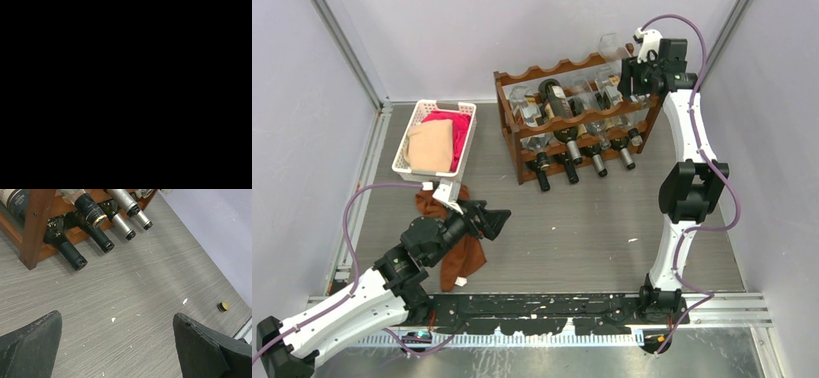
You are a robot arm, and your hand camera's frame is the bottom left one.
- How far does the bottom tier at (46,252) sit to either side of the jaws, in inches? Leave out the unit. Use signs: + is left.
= +5.4
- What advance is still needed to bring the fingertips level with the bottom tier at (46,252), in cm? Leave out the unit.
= 22.1
